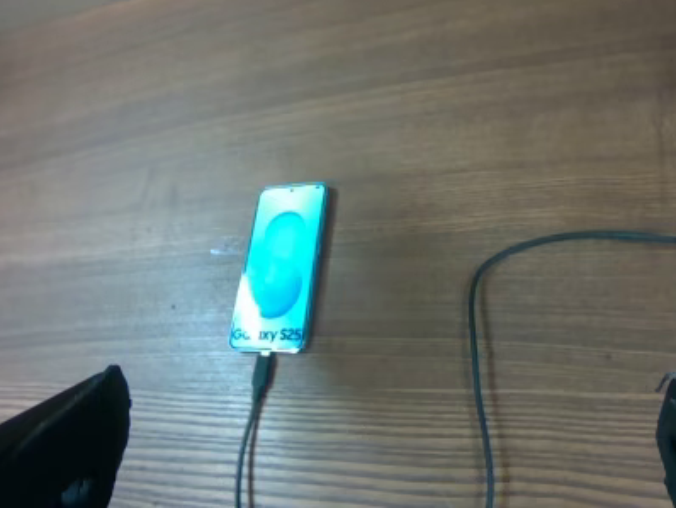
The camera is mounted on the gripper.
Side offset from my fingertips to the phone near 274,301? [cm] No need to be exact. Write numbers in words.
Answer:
ten centimetres to the left
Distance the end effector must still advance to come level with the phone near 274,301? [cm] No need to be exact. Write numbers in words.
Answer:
thirty centimetres
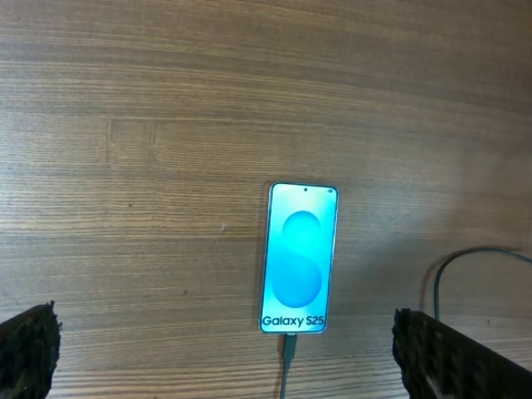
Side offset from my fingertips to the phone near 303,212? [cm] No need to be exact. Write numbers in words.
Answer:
seven centimetres to the right
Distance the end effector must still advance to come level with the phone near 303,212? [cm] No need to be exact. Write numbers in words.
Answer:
twenty-four centimetres
